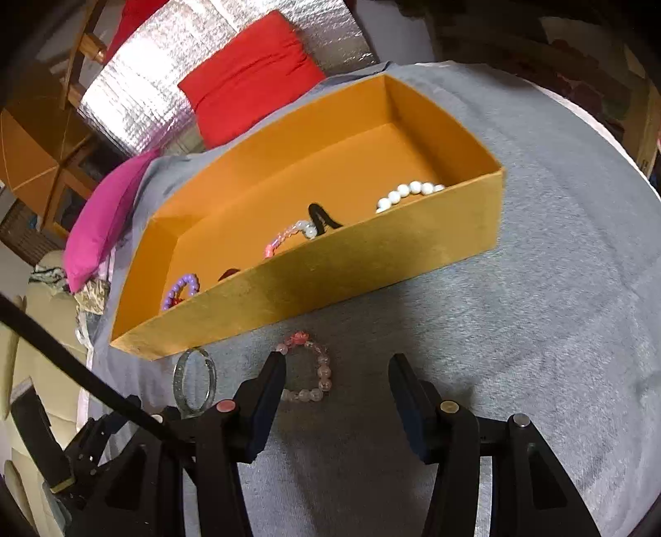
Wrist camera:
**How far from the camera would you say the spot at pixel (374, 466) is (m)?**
0.112 m

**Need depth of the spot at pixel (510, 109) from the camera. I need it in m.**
0.174 m

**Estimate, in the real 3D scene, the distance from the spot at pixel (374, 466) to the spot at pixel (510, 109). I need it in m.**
0.349 m

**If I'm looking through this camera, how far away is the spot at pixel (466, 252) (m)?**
0.132 m

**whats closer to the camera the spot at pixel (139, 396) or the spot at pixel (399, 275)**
the spot at pixel (399, 275)

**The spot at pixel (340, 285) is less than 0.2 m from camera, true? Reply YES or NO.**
YES

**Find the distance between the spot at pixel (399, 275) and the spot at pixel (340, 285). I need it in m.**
0.035 m

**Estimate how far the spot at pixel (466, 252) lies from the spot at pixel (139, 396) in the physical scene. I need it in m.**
0.386 m

